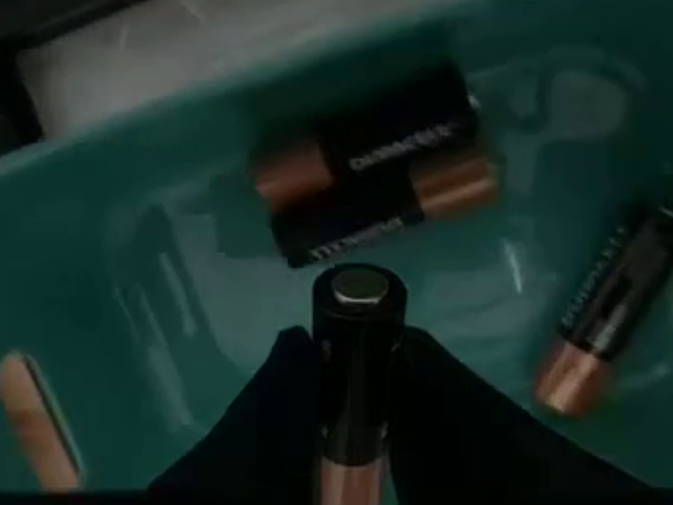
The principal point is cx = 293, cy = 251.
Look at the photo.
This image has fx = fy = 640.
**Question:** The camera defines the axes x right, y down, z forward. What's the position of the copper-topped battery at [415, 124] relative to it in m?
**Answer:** (0.025, -0.026, 0.130)

